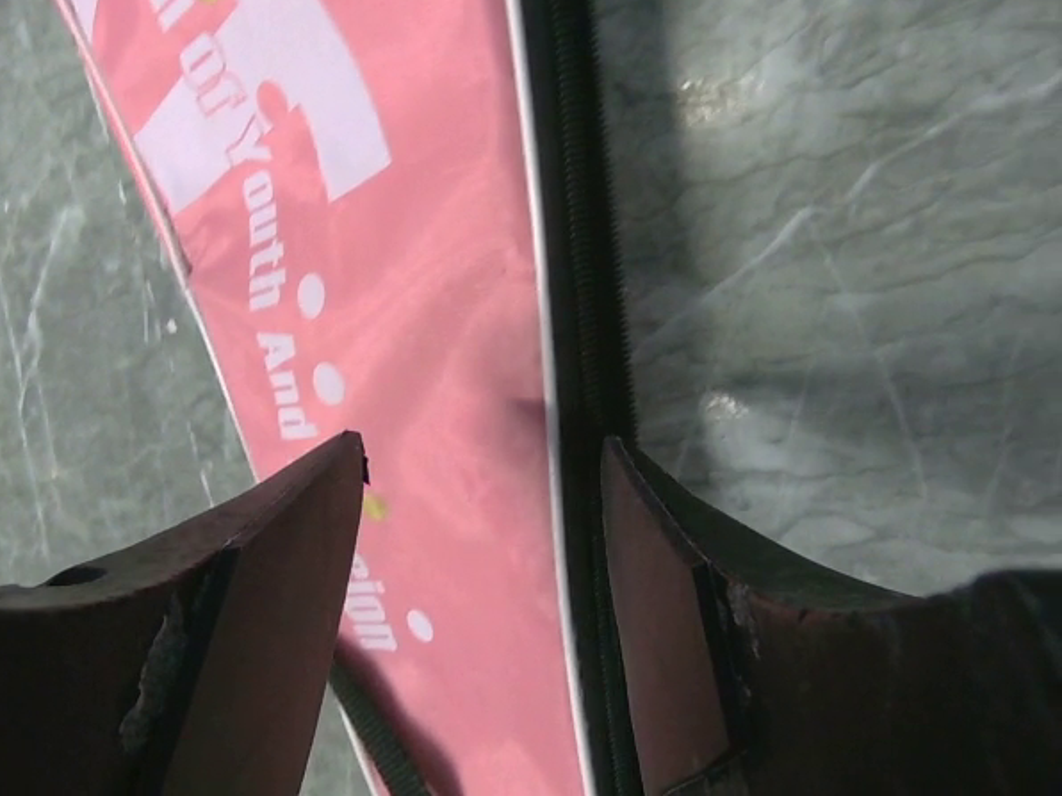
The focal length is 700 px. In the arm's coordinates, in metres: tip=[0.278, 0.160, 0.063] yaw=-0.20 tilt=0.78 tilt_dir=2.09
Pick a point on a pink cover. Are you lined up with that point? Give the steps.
Pink cover: pixel (310, 100)
Going straight down, the gripper lands at: (517, 430)
Error right in the picture ≈ -0.063 m
Error up in the picture ≈ 0.073 m
Picture right, in the arm's axes = (cos(yaw), sin(yaw)) = (cos(-0.20), sin(-0.20)) = (0.980, -0.199)
Picture up, in the arm's axes = (-sin(yaw), cos(yaw)) = (0.199, 0.980)
Move = error right · picture right + error up · picture up = -0.063 · (0.980, -0.199) + 0.073 · (0.199, 0.980) = (-0.047, 0.084) m
Goal = tip + move = (0.278, 0.160) + (-0.047, 0.084) = (0.231, 0.244) m
Distance to move = √((-0.047)² + 0.084²) = 0.096 m
Lined up (within 0.02 m)? 0.096 ≥ 0.02, so no
